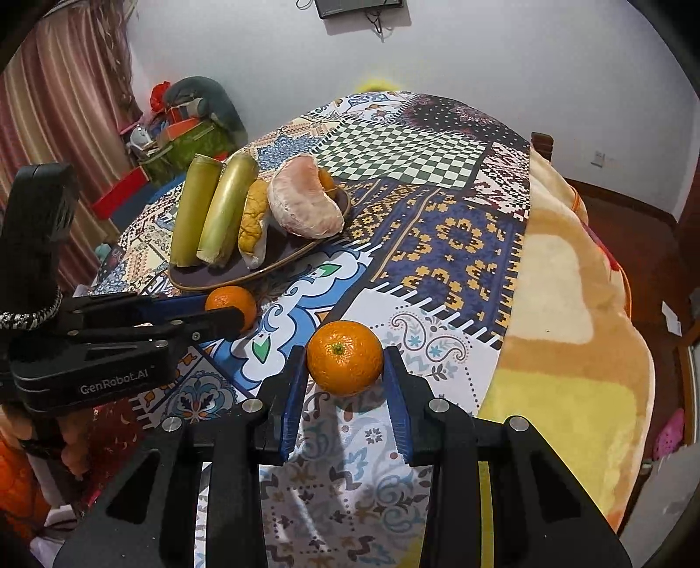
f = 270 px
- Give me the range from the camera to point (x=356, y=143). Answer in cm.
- 38.9 cm.
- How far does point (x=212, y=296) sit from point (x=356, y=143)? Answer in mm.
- 342 mm.
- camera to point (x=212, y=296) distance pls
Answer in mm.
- 172 mm.
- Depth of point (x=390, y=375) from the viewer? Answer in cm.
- 9.7 cm.
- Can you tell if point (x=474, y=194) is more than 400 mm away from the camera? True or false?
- False.
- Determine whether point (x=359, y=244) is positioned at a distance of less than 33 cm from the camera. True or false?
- True.
